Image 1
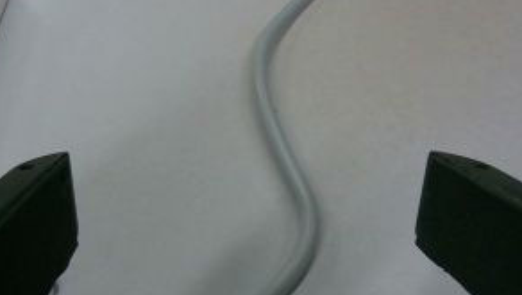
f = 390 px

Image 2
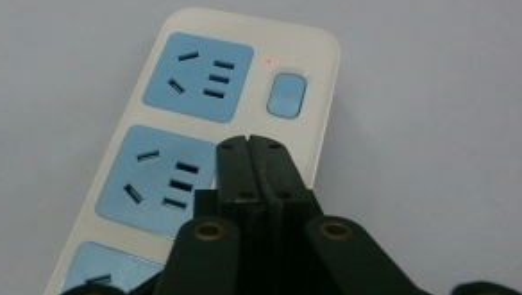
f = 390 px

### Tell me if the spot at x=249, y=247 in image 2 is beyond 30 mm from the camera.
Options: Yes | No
Yes

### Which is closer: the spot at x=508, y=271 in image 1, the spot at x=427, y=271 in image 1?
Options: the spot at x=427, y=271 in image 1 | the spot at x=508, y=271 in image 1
the spot at x=508, y=271 in image 1

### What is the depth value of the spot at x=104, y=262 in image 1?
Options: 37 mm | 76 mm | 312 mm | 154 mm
154 mm

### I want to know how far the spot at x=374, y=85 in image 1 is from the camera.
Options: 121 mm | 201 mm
201 mm

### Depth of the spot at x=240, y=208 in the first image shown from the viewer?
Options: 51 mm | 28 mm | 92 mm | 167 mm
167 mm

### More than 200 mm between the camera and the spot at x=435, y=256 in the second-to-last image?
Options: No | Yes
No

